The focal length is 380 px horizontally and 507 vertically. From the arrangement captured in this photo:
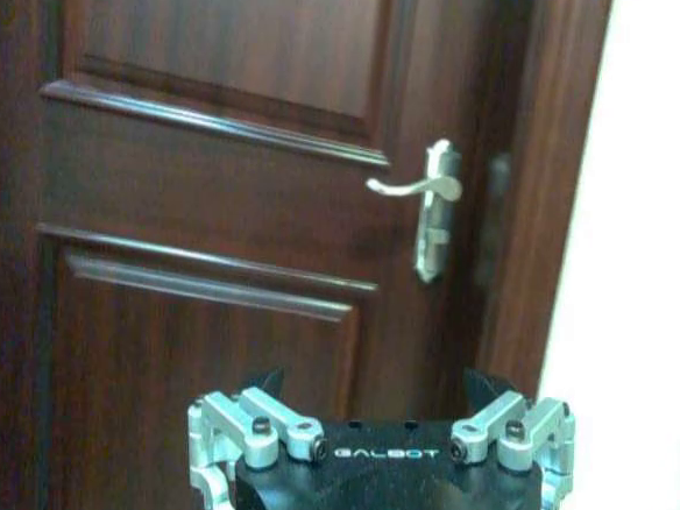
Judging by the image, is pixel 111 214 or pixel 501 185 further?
pixel 111 214

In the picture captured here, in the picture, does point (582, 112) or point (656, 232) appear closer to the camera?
point (582, 112)

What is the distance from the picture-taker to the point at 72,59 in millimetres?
493

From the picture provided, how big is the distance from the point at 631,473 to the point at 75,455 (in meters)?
0.792

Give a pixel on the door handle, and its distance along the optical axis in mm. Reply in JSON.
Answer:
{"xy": [426, 195], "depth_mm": 521}

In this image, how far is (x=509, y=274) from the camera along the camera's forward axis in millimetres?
439

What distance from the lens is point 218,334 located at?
55.2cm

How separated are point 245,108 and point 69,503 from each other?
0.515 m

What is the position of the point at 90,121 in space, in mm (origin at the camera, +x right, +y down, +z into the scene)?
(-324, -130, 503)

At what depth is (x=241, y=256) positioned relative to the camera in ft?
1.761

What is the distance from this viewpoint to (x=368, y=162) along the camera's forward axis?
0.525 metres

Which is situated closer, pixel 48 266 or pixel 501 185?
pixel 501 185

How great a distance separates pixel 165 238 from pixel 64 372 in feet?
0.684

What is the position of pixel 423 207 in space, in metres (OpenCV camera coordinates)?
(0.117, -0.050, 0.529)

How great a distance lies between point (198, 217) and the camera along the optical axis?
20.73 inches

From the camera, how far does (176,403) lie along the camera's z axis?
1.856 ft

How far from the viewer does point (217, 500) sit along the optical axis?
0.164 metres

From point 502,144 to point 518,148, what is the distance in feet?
0.106
